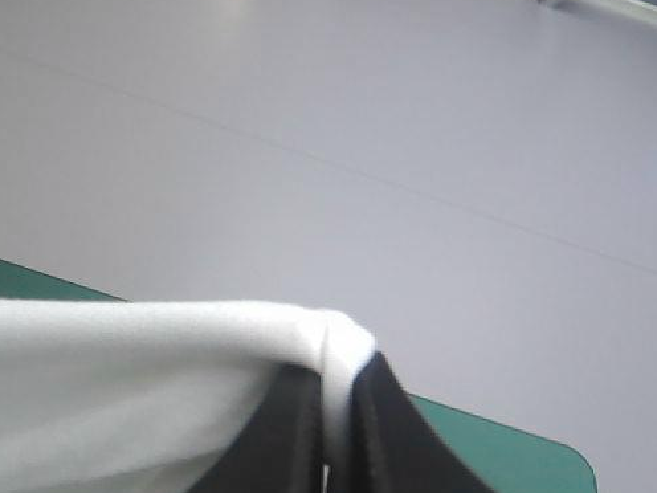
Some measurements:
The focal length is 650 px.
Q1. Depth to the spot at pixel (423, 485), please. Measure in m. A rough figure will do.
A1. The distance from the camera to the spot at pixel (423, 485) is 0.08 m.

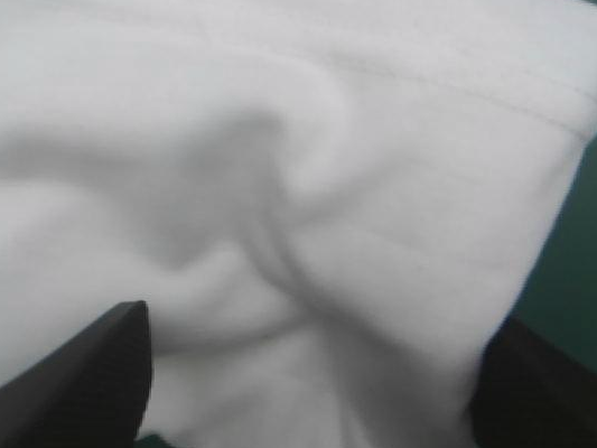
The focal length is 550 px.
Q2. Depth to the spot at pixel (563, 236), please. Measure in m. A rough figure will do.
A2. The distance from the camera to the spot at pixel (563, 236) is 0.16 m.

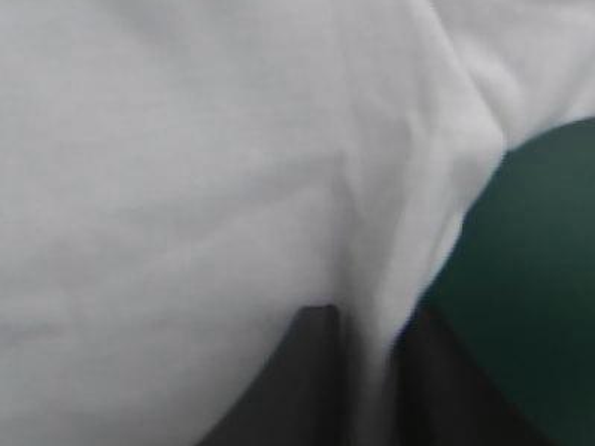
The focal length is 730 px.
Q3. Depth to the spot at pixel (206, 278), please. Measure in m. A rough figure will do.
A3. The distance from the camera to the spot at pixel (206, 278) is 0.13 m.

